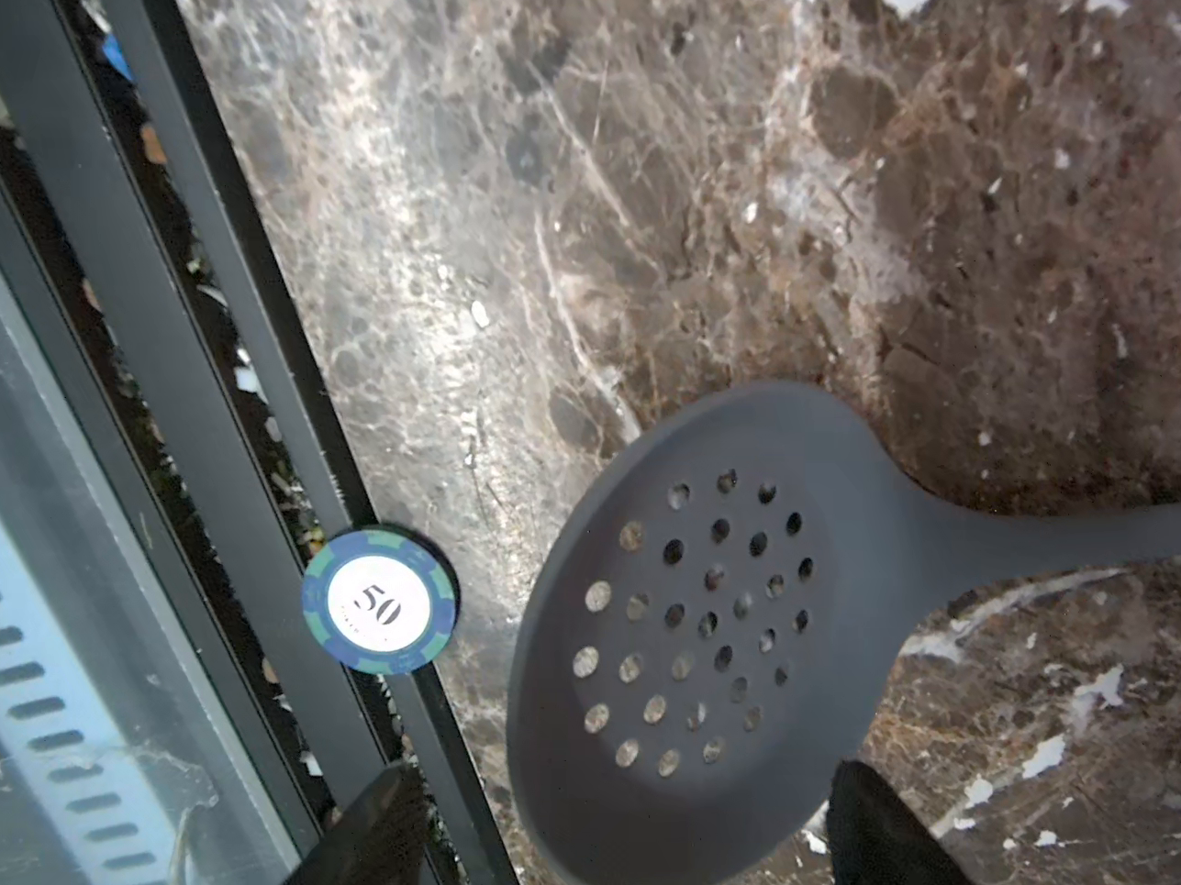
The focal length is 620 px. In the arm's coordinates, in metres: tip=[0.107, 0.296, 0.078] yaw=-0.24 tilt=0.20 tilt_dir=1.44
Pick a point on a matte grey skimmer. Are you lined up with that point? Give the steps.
Matte grey skimmer: pixel (702, 637)
Spot straight below the gripper: (627, 665)
Offset right in the image ≈ 0.016 m
Offset up in the image ≈ 0.000 m
Image right, in the arm's axes = (cos(yaw), sin(yaw)) = (cos(-0.24), sin(-0.24)) = (0.971, -0.238)
Image up, in the arm's axes = (-sin(yaw), cos(yaw)) = (0.238, 0.971)
Move = offset right × image right + offset up × image up = 0.016 × (0.971, -0.238) + 0.000 × (0.238, 0.971) = (0.016, -0.004) m
Target = tip + move = (0.107, 0.296) + (0.016, -0.004) = (0.123, 0.292) m
Length of the move = √(0.016² + (-0.004)²) = 0.016 m
Lined up (within 0.02 m)? 0.016 < 0.02, so yes
